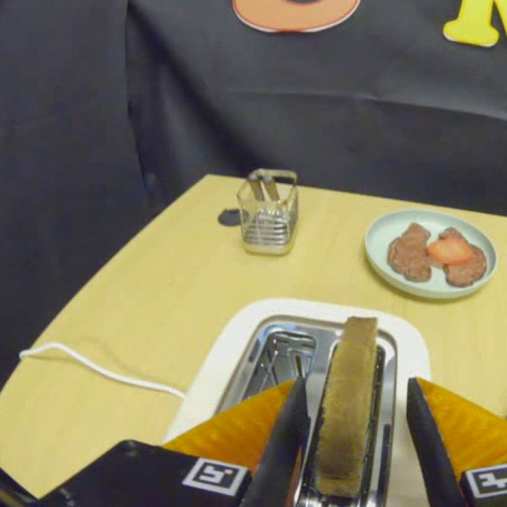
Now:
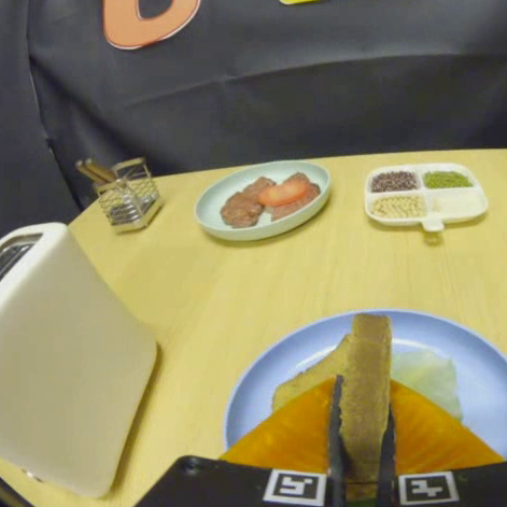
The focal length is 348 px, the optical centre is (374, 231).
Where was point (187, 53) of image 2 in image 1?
[327, 55]
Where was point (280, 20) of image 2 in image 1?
[436, 53]
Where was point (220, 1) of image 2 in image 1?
[377, 11]
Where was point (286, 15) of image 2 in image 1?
[445, 50]
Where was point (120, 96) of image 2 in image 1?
[232, 79]
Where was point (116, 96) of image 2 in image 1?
[227, 78]
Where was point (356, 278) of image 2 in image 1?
out of view
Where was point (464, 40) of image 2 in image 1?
out of view
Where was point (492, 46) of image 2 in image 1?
out of view
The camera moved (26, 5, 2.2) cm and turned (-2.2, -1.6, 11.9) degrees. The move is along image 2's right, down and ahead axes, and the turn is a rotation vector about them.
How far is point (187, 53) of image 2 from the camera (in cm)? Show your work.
Same point in image 1: (327, 55)
Lens distortion: too large to triangulate
Estimated depth ≈ 58.4 cm
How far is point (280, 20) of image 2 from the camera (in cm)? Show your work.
Same point in image 1: (436, 53)
Lens distortion: too large to triangulate
Estimated depth ≈ 57.3 cm
